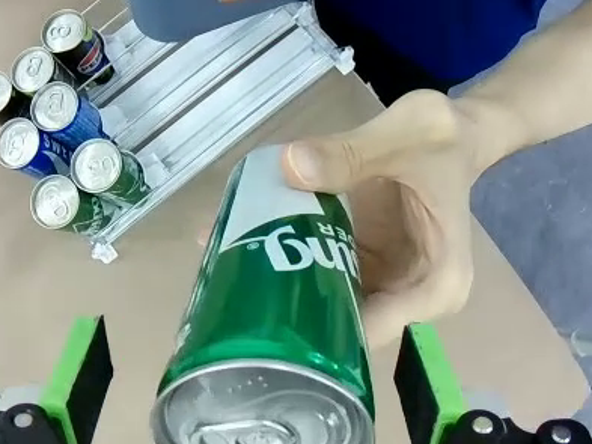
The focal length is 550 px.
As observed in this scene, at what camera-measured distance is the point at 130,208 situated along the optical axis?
1.929 feet

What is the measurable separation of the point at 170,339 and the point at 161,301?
45 millimetres

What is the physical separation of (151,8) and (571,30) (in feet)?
1.002

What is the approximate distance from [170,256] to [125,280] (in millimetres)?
62

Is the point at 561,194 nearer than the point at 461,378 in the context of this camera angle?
No

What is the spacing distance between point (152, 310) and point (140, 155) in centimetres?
18.3

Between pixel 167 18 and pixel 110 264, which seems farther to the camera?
pixel 110 264

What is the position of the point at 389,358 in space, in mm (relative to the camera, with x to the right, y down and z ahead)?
(108, 156, 601)

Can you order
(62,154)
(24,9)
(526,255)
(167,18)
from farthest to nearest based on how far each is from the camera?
(526,255) > (24,9) > (62,154) > (167,18)

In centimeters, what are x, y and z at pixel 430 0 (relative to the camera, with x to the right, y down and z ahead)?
(15.4, -24.4, 56.0)

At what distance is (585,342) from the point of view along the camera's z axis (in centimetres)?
102.5

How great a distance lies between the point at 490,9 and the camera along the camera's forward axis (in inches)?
20.87

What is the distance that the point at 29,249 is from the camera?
2.010ft

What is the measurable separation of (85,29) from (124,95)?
12.3cm

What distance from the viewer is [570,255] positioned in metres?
1.510

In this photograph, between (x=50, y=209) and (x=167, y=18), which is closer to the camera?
(x=167, y=18)

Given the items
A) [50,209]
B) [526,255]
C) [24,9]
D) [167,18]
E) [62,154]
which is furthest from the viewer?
[526,255]

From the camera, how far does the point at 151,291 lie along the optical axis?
60.9cm

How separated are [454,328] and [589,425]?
1.244 meters

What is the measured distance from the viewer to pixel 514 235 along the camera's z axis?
1518mm

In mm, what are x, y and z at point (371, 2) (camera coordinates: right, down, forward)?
(97, -268, 627)

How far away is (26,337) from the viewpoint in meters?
0.602

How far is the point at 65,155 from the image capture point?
551mm
